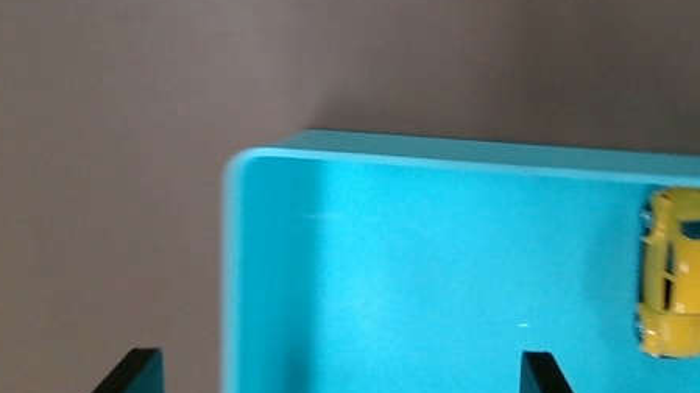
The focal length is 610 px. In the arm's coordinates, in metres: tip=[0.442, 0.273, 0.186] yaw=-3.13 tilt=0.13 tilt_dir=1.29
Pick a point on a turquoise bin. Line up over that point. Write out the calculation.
Turquoise bin: at (254, 270)
Going straight down, the gripper lands at: (376, 175)
Error right in the picture ≈ -0.052 m
Error up in the picture ≈ -0.022 m
Picture right, in the arm's axes = (cos(yaw), sin(yaw)) = (cos(-3.13), sin(-3.13)) = (-1.000, -0.012)
Picture up, in the arm's axes = (-sin(yaw), cos(yaw)) = (0.012, -1.000)
Move = error right × picture right + error up × picture up = -0.052 × (-1.000, -0.012) + (-0.022) × (0.012, -1.000) = (0.052, 0.023) m
Target = tip + move = (0.442, 0.273) + (0.052, 0.023) = (0.494, 0.296) m
Length of the move = √(0.052² + 0.023²) = 0.057 m
Lined up before moving (within 0.02 m)? 0.057 ≥ 0.02, so no
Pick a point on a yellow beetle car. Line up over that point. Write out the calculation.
Yellow beetle car: at (688, 273)
Going straight down, the gripper lands at: (376, 175)
Error right in the picture ≈ 0.163 m
Error up in the picture ≈ -0.043 m
Picture right, in the arm's axes = (cos(yaw), sin(yaw)) = (cos(-3.13), sin(-3.13)) = (-1.000, -0.012)
Picture up, in the arm's axes = (-sin(yaw), cos(yaw)) = (0.012, -1.000)
Move = error right × picture right + error up × picture up = 0.163 × (-1.000, -0.012) + (-0.043) × (0.012, -1.000) = (-0.164, 0.041) m
Target = tip + move = (0.442, 0.273) + (-0.164, 0.041) = (0.278, 0.314) m
Length of the move = √((-0.164)² + 0.041²) = 0.169 m
Lined up before moving (within 0.02 m)? 0.169 ≥ 0.02, so no
